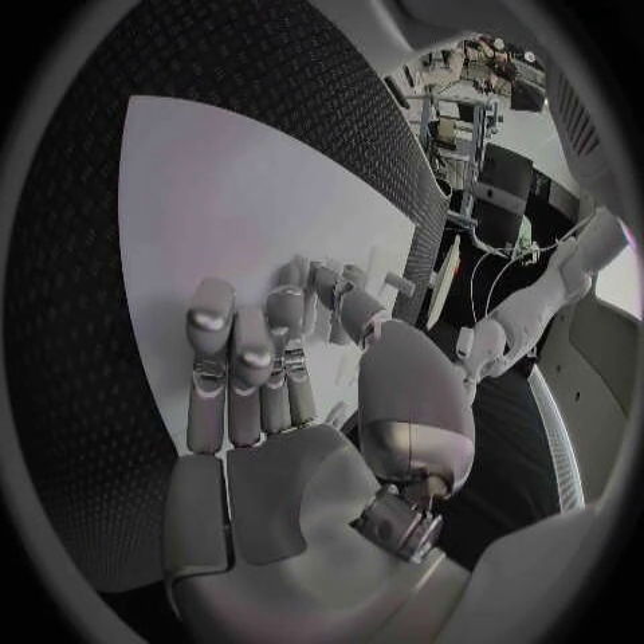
Operator: Could you estimate how far the surface at (x=321, y=310) is from the camera?
A: 65.4 centimeters
B: 34.0 centimeters
C: 17.7 centimeters
Robot: C
Operator: What depth would a depth sensor at the camera report for the surface at (x=205, y=248)?
A: 4.0 centimeters
B: 8.5 centimeters
C: 17.7 centimeters
Robot: B
Operator: closer to camera: the surface at (x=396, y=230) or the surface at (x=270, y=213)?
A: the surface at (x=396, y=230)
B: the surface at (x=270, y=213)
Robot: B
Operator: Give me the direct distance from the surface at (x=270, y=213) to the surface at (x=227, y=270).
A: 3.9 centimeters
B: 2.1 centimeters
C: 1.1 centimeters
Robot: A
Operator: the depth at the surface at (x=184, y=165)?
A: 3.0 centimeters
B: 12.2 centimeters
C: 6.0 centimeters
D: 24.8 centimeters
Robot: C
Operator: Quick one: depth of the surface at (x=322, y=350)?
A: 20.9 centimeters
B: 36.7 centimeters
Robot: A
Operator: What is the distance between the camera and the surface at (x=227, y=270)?
A: 2.8 centimeters
B: 1.5 centimeters
C: 9.9 centimeters
D: 5.2 centimeters
Robot: C
Operator: If you stretched a string from the surface at (x=396, y=230) straight to the surface at (x=205, y=248), how long would it be?
A: 58.4 centimeters
B: 24.9 centimeters
C: 16.2 centimeters
D: 38.1 centimeters
Robot: B
